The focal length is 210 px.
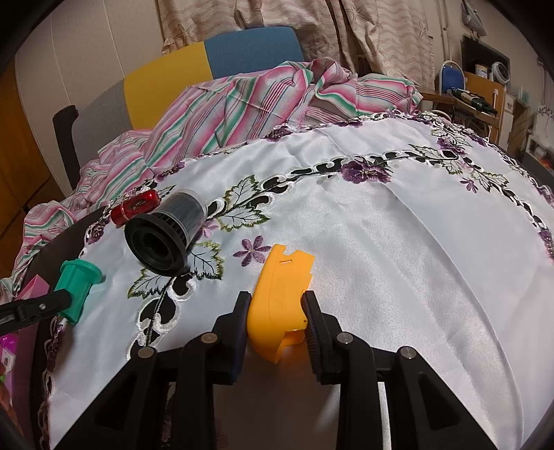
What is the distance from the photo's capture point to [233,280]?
148 millimetres

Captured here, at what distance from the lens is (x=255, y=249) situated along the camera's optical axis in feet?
0.537

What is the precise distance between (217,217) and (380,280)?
15.4 cm

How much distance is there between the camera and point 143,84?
21.89 inches

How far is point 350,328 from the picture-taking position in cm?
10.7

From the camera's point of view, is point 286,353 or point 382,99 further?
point 382,99

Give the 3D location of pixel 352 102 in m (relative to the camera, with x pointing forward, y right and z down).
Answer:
(0.352, 0.160, -0.291)

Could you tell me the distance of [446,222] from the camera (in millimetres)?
141

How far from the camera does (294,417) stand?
0.256 feet

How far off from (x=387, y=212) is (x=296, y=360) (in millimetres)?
136

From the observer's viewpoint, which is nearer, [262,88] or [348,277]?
[348,277]

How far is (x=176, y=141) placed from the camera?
1.611 feet

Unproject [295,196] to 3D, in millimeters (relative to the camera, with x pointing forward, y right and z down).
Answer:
(201, 19, -44)

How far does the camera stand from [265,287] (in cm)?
11.0

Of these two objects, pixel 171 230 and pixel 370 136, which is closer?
pixel 171 230

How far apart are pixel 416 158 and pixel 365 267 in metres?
0.200

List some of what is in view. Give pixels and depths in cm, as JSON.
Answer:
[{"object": "striped pink cloth", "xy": [242, 104], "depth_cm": 41.5}, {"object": "black cylindrical filter", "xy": [166, 232], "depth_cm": 13.1}, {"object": "red metallic capsule", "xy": [137, 206], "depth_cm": 22.5}, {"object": "chair", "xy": [208, 69], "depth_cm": 58.9}]

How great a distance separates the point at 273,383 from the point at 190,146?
0.536 meters
